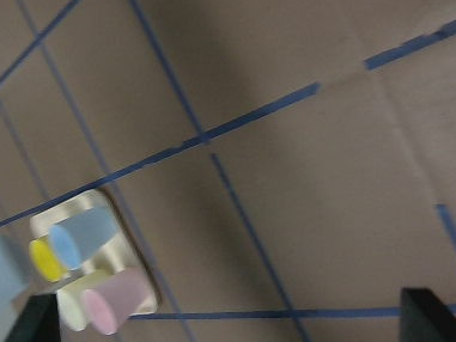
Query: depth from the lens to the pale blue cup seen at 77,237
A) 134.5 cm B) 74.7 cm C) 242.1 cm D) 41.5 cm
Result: B) 74.7 cm
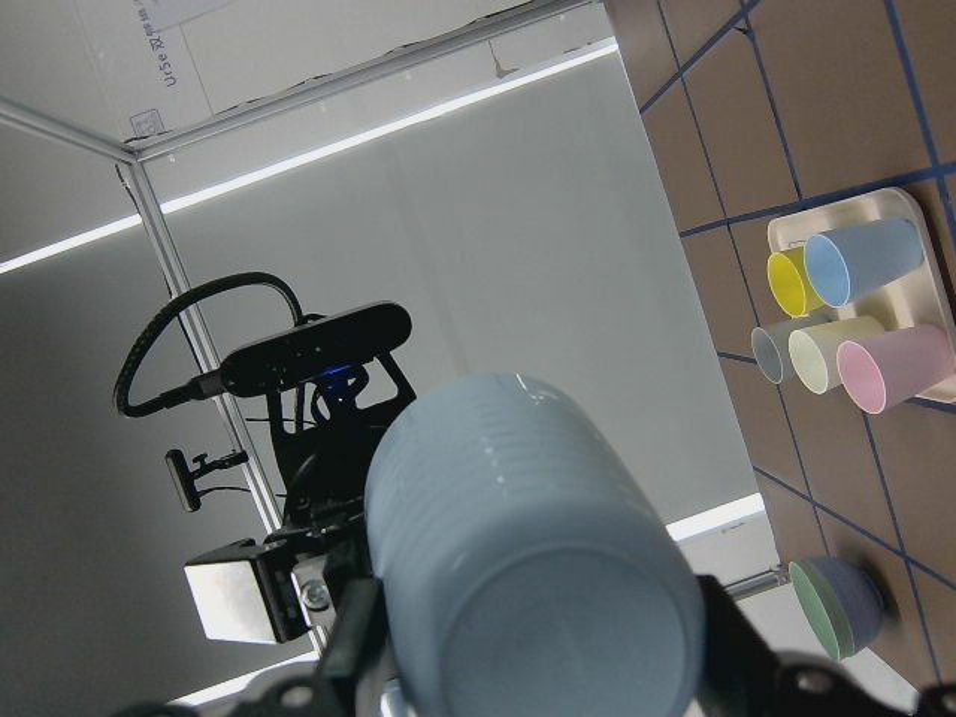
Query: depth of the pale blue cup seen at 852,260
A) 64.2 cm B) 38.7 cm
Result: A) 64.2 cm
